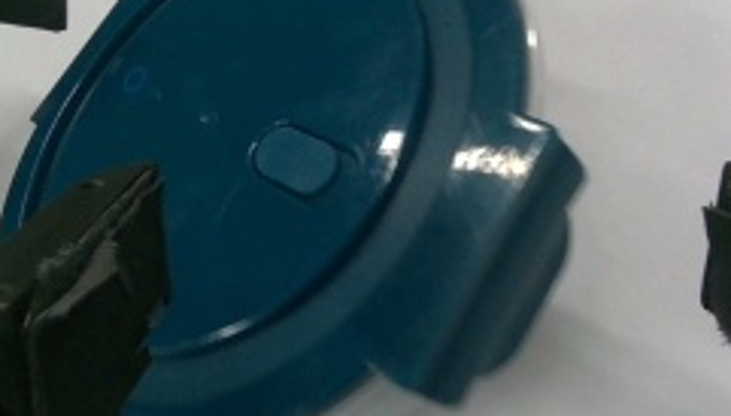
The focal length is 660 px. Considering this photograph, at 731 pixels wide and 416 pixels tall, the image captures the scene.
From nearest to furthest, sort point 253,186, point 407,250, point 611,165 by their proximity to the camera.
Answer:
1. point 407,250
2. point 253,186
3. point 611,165

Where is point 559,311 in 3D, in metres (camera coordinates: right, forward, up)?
(0.049, 0.168, -0.026)

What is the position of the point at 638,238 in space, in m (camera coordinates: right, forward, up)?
(0.068, 0.165, -0.008)

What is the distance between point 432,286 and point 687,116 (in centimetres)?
10.3

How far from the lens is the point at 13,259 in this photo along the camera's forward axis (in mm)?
70

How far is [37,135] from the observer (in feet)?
0.606

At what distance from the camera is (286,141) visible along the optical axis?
13.6 cm

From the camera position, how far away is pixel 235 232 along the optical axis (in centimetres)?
13.4

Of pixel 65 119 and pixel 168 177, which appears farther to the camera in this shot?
pixel 65 119

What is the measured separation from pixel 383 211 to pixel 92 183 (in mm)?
52

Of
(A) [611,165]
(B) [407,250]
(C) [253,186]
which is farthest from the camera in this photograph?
(A) [611,165]

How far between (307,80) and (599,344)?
93 mm

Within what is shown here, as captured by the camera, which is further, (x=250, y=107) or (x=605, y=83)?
(x=605, y=83)

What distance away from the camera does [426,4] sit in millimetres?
136

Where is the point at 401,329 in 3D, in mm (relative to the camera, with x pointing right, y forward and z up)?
(6, 109, -20)

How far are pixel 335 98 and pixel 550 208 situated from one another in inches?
1.95

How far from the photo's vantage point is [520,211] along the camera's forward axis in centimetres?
10.8

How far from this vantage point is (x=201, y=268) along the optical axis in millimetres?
132

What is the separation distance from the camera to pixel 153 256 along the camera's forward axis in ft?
0.284

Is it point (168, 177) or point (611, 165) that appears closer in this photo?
point (168, 177)

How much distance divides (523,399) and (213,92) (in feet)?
0.346

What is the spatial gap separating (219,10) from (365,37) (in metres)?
0.051

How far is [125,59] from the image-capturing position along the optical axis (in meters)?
0.181
